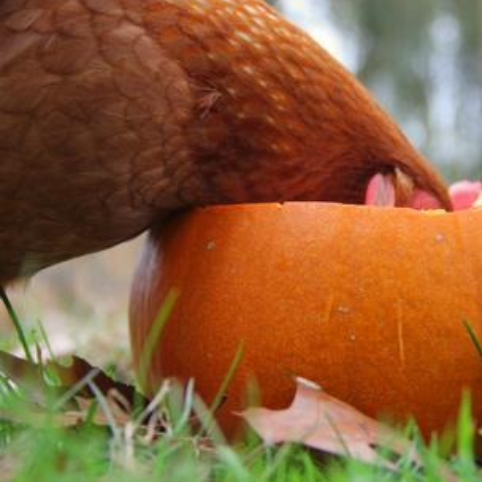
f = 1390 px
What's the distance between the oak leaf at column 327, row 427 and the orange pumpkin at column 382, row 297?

0.077 metres.

